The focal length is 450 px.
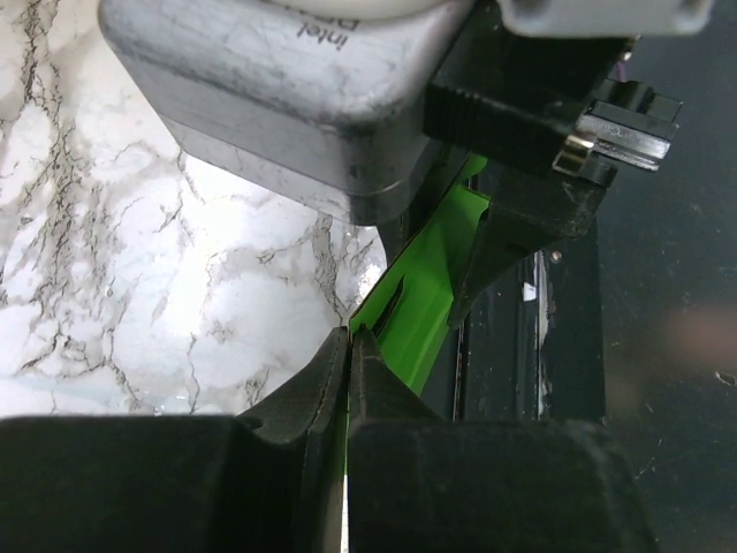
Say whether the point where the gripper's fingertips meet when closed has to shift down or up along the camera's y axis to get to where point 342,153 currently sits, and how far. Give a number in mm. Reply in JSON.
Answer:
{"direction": "up", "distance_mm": 33}

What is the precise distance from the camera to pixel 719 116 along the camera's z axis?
20.07 inches

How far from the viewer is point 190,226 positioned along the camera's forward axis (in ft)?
1.023

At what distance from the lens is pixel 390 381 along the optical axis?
0.315ft

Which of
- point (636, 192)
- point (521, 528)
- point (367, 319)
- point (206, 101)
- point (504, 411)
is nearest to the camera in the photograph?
point (521, 528)

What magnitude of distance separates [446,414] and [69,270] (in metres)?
0.271

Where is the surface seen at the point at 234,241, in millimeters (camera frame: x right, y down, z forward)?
(-97, -29, 317)

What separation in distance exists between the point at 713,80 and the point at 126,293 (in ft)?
2.152

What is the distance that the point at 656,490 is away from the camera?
0.354 metres

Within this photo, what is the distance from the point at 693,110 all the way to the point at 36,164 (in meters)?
0.629

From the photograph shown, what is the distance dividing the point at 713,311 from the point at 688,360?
6.4 centimetres

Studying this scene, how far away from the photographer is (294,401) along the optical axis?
85mm

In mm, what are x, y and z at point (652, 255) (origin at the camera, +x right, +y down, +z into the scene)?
(266, -25, 423)

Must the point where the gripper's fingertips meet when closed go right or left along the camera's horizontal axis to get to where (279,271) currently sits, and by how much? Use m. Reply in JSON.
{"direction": "left", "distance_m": 0.059}

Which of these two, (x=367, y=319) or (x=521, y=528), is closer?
(x=521, y=528)

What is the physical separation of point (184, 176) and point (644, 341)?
1.312 ft

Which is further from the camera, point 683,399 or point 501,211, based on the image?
point 683,399

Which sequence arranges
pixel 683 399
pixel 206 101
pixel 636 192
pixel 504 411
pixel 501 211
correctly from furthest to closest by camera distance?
1. pixel 636 192
2. pixel 683 399
3. pixel 504 411
4. pixel 501 211
5. pixel 206 101

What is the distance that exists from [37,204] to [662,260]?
51.2cm

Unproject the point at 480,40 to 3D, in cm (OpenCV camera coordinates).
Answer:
(1.2, -2.6, 4.9)

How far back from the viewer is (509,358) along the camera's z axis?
1.160ft

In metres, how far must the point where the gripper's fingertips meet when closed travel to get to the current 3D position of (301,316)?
0.172

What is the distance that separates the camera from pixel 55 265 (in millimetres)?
281

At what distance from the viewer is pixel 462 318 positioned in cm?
19.3

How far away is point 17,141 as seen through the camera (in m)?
0.295

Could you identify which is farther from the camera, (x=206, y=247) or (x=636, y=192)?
(x=636, y=192)

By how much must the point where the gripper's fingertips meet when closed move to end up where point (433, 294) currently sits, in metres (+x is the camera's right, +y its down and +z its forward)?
(0.031, -0.014, 0.028)
